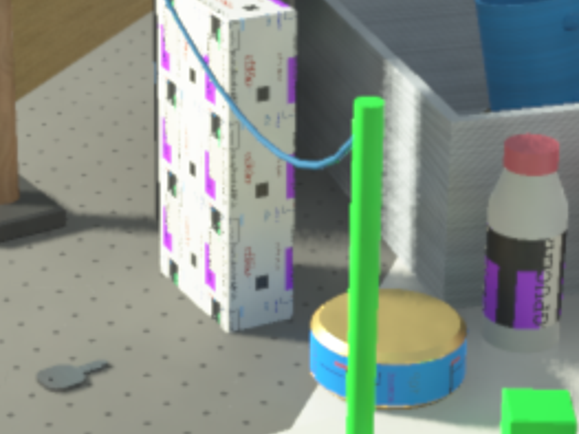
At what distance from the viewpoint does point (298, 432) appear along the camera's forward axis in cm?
104.0

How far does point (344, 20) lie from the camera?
1.316 metres

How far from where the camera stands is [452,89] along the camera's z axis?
4.851 ft

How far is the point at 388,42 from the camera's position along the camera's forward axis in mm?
1448

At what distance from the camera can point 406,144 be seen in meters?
1.229

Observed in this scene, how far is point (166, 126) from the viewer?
1192 millimetres

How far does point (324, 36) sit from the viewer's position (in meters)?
1.361
